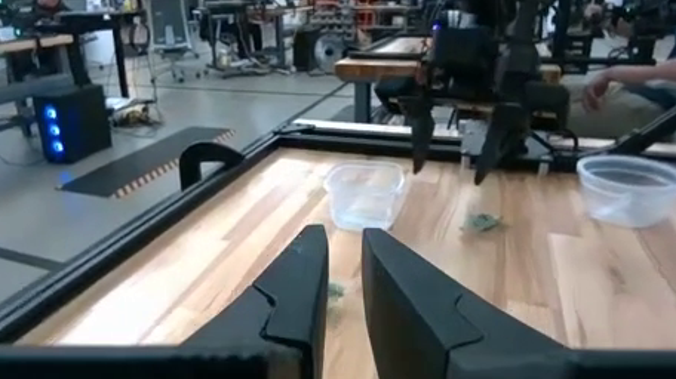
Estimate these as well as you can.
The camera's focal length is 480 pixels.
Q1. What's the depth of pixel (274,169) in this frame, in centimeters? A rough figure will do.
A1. 74

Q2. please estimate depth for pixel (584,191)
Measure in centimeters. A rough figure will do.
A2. 58

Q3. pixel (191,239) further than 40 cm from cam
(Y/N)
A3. Y.

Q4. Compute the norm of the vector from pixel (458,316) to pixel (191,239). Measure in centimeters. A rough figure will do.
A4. 50

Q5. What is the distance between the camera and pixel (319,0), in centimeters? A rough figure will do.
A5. 536

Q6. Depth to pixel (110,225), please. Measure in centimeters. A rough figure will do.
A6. 246

